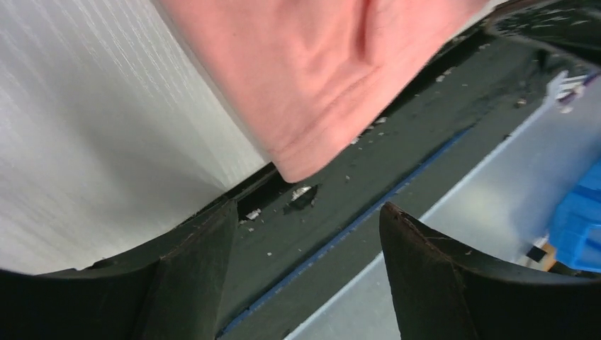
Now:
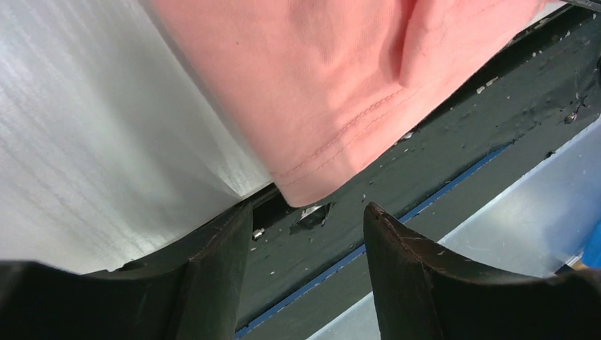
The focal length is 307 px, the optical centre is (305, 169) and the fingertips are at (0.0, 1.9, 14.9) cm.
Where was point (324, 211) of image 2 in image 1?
[313, 192]
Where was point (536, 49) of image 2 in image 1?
[483, 43]
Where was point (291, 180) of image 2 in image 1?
[287, 155]
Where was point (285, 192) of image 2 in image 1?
[282, 168]
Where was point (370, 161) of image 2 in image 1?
[352, 137]
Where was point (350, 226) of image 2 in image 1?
[337, 207]
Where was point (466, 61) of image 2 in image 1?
[421, 45]
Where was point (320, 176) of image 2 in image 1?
[311, 152]
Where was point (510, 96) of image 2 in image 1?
[466, 84]
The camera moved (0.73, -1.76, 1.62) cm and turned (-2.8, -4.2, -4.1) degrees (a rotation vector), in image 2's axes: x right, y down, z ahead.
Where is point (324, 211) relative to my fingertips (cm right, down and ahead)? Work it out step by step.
Same point in image 1: (313, 192)
Lens distortion: small
Without the rotation = (313, 192) rotated by (2.8, 4.2, 4.1) degrees = (334, 178)
Shift in y = 178 - 211 = -33 px
Pixels from centre = 178 - 169 = 9 px
Depth = (focal length * move down - pixels from centre * move ahead) / shift = (307 * (-1.76) - 9 * 1.62) / (-33) = (-540.32 - 14.58) / (-33) = -554.9 / (-33) = 16.8 cm
Right of the camera = (x - centre x) * depth / focal length = (324 - 305) * 16.8 / 307 = 1.0 cm
Down from the camera = (y - centre y) * depth / focal length = (211 - 169) * 16.8 / 307 = 2.3 cm
From the fingertips = (right, down, depth) - fingertips = (1.0, 2.3, 16.8) - (0.0, 1.9, 14.9) = (1.0, 0.4, 1.9) cm
If I closed now, would that point be between the fingertips? maybe
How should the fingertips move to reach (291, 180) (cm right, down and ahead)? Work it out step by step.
Same point in image 1: (287, 155)
Lens distortion: small
Without the rotation = (287, 155) rotated by (2.8, 4.2, 4.1) degrees = (311, 140)
Shift in y = 140 - 180 = -40 px
Pixels from centre = 140 - 169 = -29 px
Depth = (focal length * move down - pixels from centre * move ahead) / shift = (307 * (-1.76) - (-29) * 1.62) / (-40) = (-540.32 - (-46.98)) / (-40) = -493.34 / (-40) = 12.3 cm
Right of the camera = (x - centre x) * depth / focal length = (291 - 305) * 12.3 / 307 = -0.6 cm
Down from the camera = (y - centre y) * depth / focal length = (180 - 169) * 12.3 / 307 = 0.4 cm
From the fingertips = (right, down, depth) - fingertips = (-0.6, 0.4, 12.3) - (0.0, 1.9, 14.9) = (-0.6, -1.5, -2.6) cm
If I closed now, would that point be between the fingertips? no
